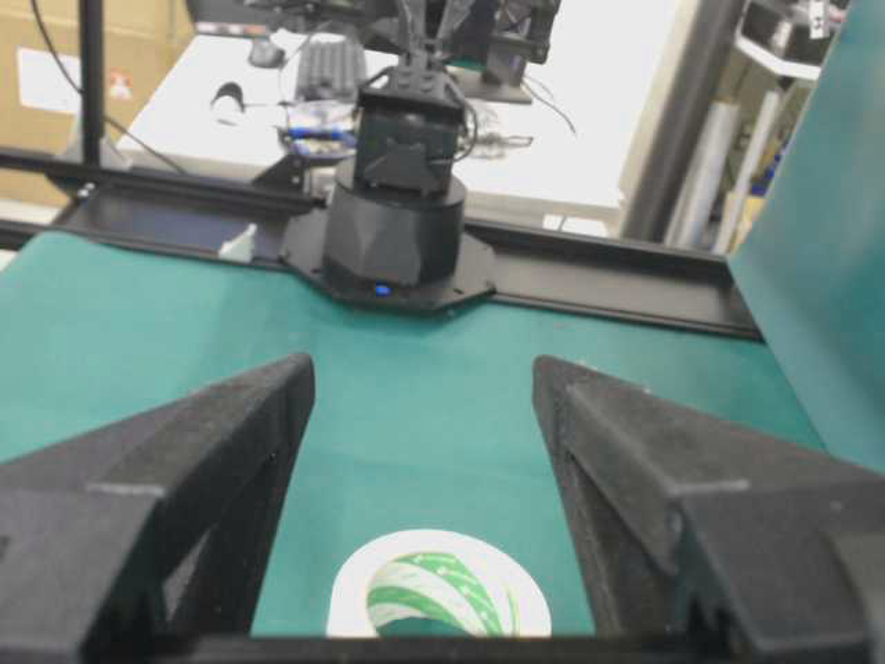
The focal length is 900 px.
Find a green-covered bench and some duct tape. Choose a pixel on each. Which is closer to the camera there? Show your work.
Green-covered bench: pixel (416, 401), depth ≈ 65.5 cm
Duct tape: pixel (439, 587), depth ≈ 46.3 cm
Compare the depths: 46.3 < 65.5
Answer: duct tape
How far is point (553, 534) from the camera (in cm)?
55.4
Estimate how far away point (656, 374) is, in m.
0.746
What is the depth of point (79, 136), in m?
0.938
